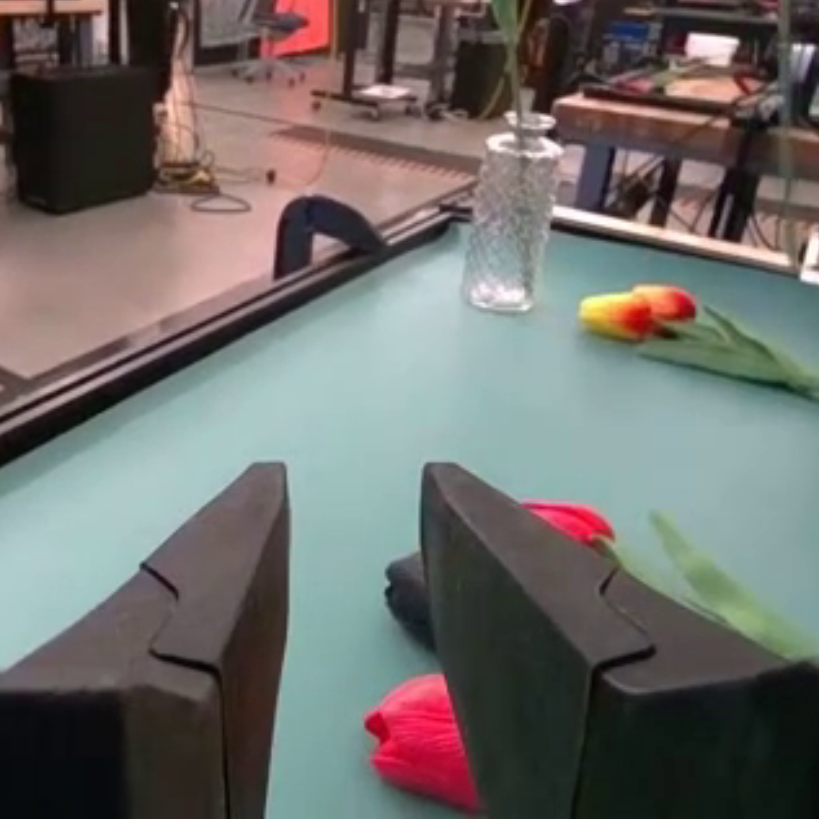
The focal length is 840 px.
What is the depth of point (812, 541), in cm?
37.0
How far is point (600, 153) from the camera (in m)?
1.654
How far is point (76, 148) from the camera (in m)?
3.544
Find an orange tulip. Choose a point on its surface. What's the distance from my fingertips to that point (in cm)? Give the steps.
Where the fingertips would meet: pixel (364, 507), depth: about 11.0 cm
Orange tulip: pixel (618, 313), depth: about 55.9 cm
Ahead = object depth - fingertip depth = 55.9 - 11.0 = 44.9 cm
Right of the fingertips: about 21.2 cm
Down from the fingertips: about -5.0 cm
Total distance = sqrt(ahead^2 + right^2 + down^2) = sqrt(44.9^2 + 21.2^2 + (-5.0)^2) = 49.9 cm
